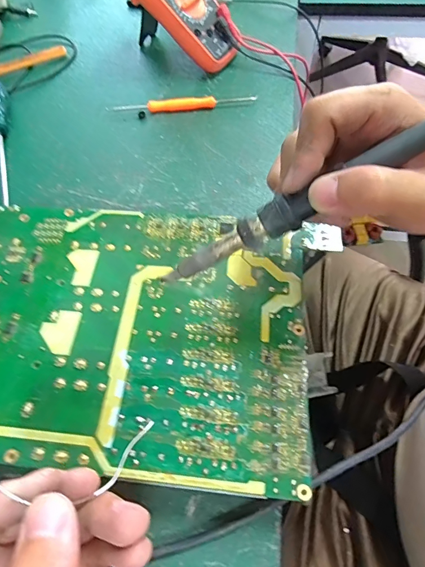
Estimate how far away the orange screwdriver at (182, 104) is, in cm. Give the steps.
Edges: (106, 109), (256, 100)
True size across the view ≈ 17.9 cm
Apparent size = sqrt((256 - 106)^2 + (109 - 100)^2) = 150 px
Focal length ≈ 390 px
Distance from the camera = focal length * true size / apparent size = 390 * 17.9 / 150 = 46.5 cm
